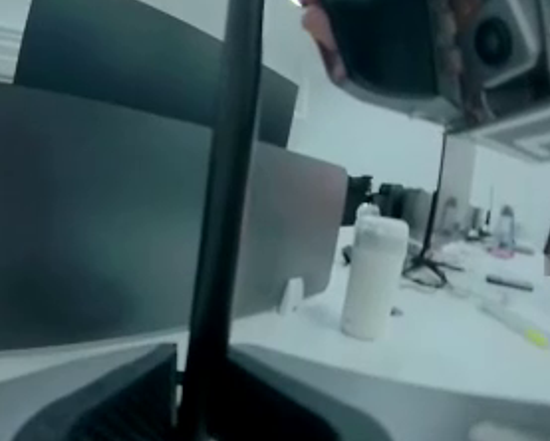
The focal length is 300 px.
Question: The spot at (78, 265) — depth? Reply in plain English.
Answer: It's 24.2 centimeters away.

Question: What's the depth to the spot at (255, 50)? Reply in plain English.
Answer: I'd estimate 9.3 centimeters.

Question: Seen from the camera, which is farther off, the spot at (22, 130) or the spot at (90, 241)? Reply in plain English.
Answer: The spot at (90, 241) lies farther out.

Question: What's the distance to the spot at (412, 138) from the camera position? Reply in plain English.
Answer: I'd estimate 406.1 centimeters.

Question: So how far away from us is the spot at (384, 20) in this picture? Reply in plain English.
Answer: 12.4 centimeters.

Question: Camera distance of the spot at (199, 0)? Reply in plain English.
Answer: Roughly 318.7 centimeters.

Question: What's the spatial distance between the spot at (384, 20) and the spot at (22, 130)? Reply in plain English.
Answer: 26.3 centimeters

